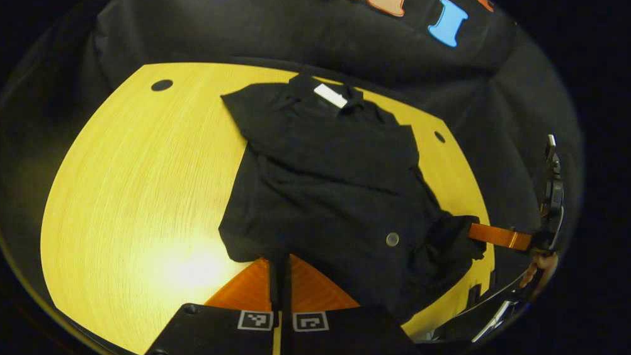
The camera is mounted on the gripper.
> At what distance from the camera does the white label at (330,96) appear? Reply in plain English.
Maybe 0.440 m.
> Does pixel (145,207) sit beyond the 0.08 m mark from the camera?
yes
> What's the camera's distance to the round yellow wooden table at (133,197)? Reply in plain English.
0.183 m from the camera.
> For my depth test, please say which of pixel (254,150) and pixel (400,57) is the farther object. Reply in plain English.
Pixel (400,57) is more distant.
